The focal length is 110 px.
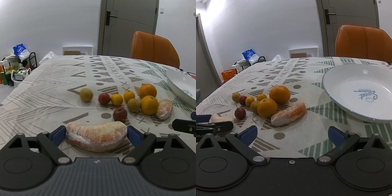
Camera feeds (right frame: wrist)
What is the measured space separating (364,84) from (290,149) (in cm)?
22.4

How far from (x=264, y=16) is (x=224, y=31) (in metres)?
1.004

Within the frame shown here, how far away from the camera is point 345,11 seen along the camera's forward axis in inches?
41.08

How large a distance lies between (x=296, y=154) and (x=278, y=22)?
70.14 inches

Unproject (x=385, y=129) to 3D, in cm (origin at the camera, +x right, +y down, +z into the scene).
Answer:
(15.2, 5.2, 13.4)

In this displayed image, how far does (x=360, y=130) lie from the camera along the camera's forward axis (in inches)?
5.85

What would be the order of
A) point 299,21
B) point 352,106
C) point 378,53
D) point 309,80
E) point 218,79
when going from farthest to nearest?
1. point 218,79
2. point 299,21
3. point 378,53
4. point 309,80
5. point 352,106

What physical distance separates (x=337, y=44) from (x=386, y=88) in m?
0.445

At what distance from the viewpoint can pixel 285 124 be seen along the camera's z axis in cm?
18.8

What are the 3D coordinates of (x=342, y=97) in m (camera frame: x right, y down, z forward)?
(0.097, -0.002, 0.212)

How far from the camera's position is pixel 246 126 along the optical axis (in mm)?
199

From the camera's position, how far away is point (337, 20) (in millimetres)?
1176

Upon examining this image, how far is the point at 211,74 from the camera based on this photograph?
2.120 meters

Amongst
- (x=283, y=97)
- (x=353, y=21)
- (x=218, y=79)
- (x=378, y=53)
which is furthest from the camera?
(x=218, y=79)

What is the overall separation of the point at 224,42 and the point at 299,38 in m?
1.591

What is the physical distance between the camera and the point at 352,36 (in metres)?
0.544

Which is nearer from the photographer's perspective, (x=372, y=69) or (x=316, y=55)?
(x=372, y=69)

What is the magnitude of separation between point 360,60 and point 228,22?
2318 millimetres

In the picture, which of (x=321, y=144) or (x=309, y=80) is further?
(x=309, y=80)

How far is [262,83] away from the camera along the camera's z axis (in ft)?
1.075

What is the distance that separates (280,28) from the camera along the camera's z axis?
1.466 metres

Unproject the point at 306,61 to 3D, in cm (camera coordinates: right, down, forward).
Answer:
(5.1, -15.0, 44.0)

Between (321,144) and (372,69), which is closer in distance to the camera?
(321,144)
